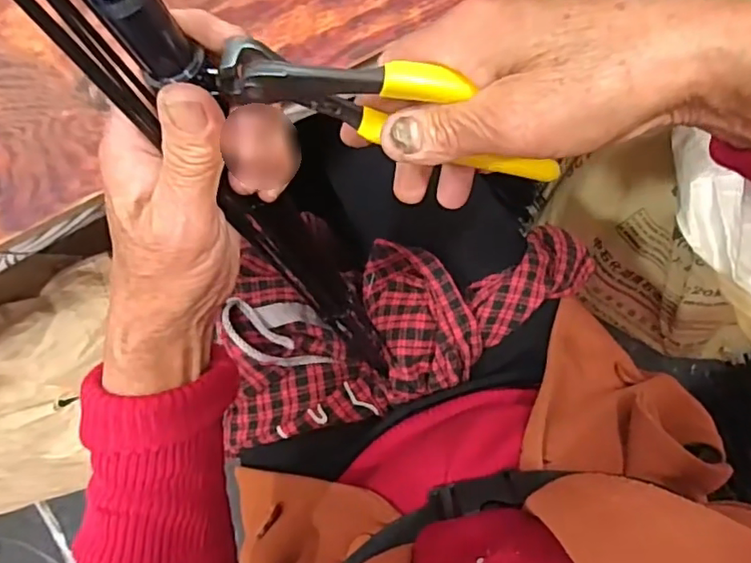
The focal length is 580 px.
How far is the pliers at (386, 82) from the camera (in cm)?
24.7
